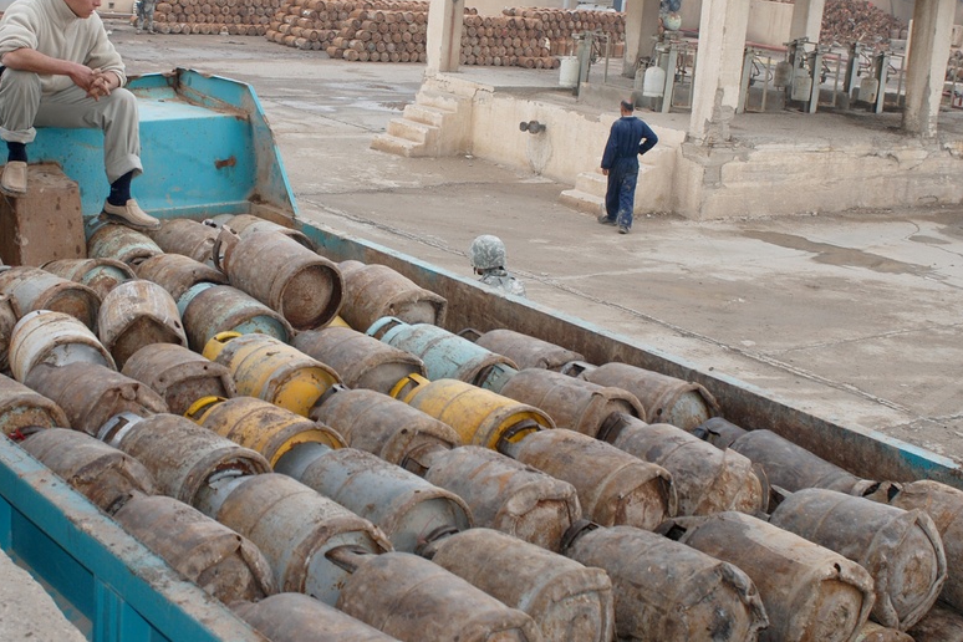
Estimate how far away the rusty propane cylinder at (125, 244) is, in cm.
647.7
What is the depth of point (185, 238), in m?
6.664
